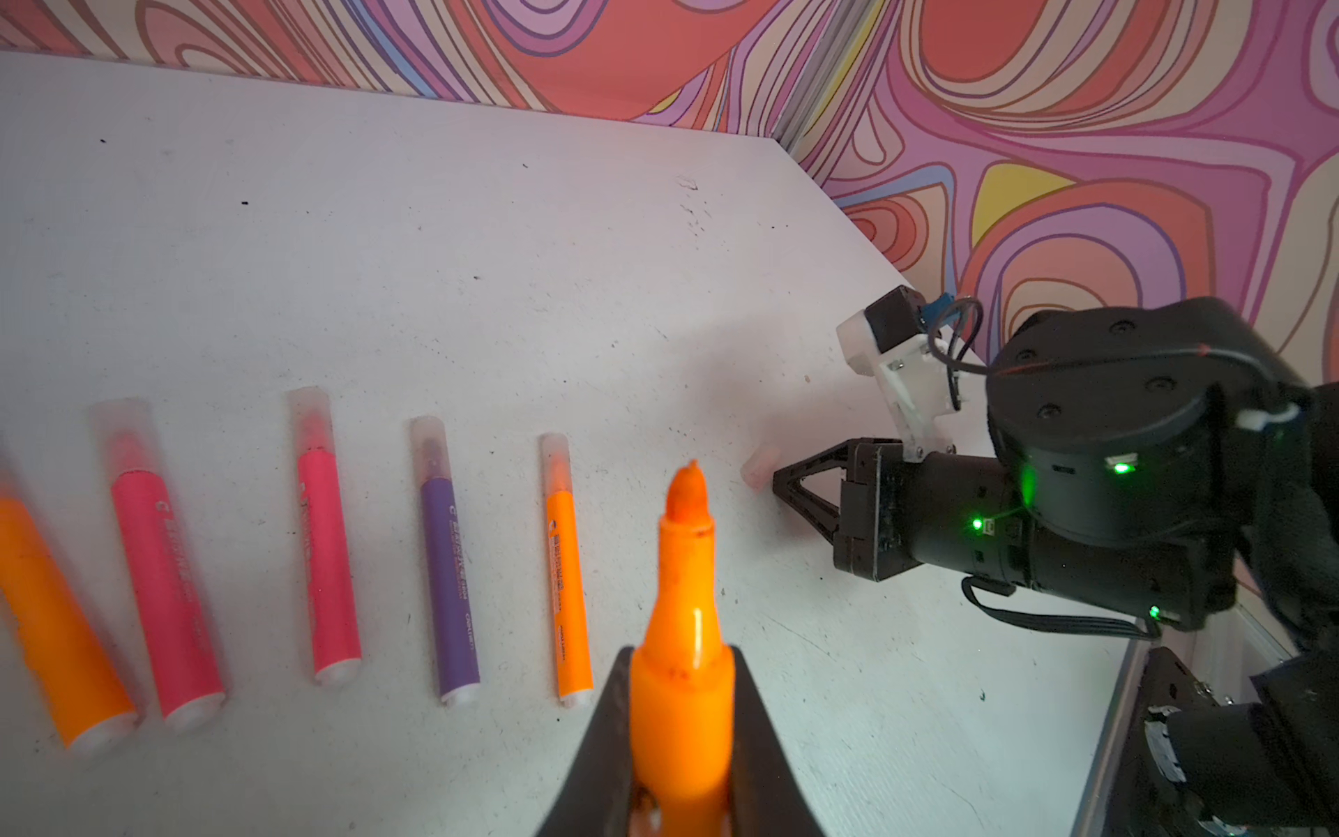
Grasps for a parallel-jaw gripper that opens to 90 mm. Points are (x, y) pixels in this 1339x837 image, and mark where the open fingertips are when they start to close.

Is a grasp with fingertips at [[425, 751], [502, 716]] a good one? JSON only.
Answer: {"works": false, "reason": "misses"}

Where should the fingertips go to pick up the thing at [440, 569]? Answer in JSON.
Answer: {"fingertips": [[396, 548], [482, 531]]}

